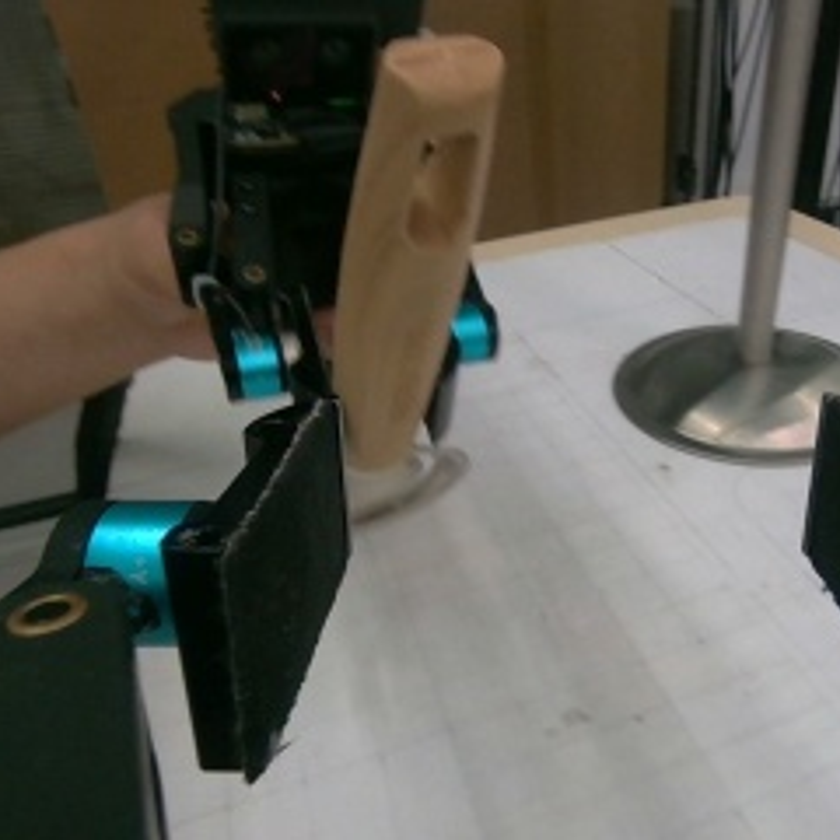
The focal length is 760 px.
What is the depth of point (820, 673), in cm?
25.8
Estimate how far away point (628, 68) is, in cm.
184.5
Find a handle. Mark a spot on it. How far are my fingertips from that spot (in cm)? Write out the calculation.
Where the fingertips would meet: at (560, 463), depth ~ 11.2 cm
Handle: at (414, 246), depth ~ 11.8 cm
Ahead = object depth - fingertip depth = 11.8 - 11.2 = 0.6 cm
Right of the fingertips ~ -2.2 cm
Down from the fingertips ~ -3.3 cm
Distance = sqrt(ahead**2 + right**2 + down**2) = sqrt(0.6**2 + (-2.2)**2 + (-3.3)**2) = 4.0 cm
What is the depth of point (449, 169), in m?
0.114
